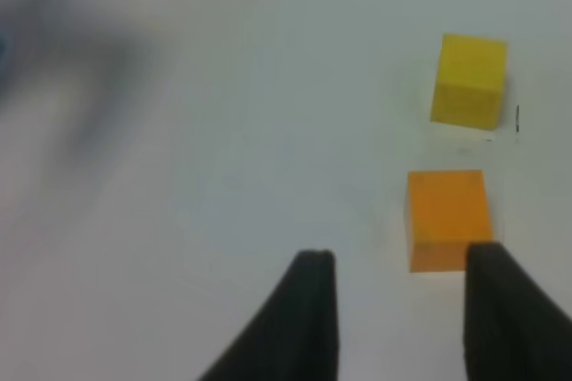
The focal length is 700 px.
1. If you pan a magnifier upward starting at the photo's bottom edge, which of the yellow cube at pixel [470, 79] or the orange cube at pixel [449, 218] does it pass over first?
the orange cube
2. Ranking the objects by how close they appear to the image's bottom edge, closest first, does the orange cube at pixel [449, 218] rank above the yellow cube at pixel [470, 79]?
yes
